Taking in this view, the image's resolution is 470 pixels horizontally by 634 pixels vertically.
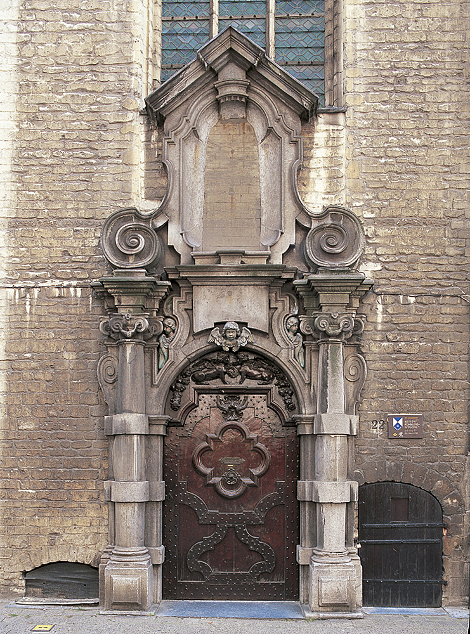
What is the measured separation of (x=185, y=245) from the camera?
7199 millimetres

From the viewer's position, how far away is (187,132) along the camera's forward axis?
7.31 meters

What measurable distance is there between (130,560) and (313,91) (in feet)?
19.0

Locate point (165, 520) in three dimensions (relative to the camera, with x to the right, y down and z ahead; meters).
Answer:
(-0.78, 2.27, 7.17)

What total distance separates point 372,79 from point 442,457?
434cm

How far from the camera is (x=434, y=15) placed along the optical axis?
24.4 feet

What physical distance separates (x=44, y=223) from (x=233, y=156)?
2.30 m

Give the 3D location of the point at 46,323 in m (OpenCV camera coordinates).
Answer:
(-2.14, 0.08, 7.30)

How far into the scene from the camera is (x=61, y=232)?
24.2 feet

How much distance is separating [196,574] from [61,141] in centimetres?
514

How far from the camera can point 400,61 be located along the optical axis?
7402mm

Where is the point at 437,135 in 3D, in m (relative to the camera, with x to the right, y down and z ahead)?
(2.31, -2.07, 7.35)

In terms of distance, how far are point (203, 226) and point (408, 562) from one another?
433 cm

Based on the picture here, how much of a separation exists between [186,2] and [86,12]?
1.34 meters

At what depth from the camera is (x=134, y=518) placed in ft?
22.2

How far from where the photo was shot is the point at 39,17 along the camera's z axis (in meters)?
7.54

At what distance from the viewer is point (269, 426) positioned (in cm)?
729

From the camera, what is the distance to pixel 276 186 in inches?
288
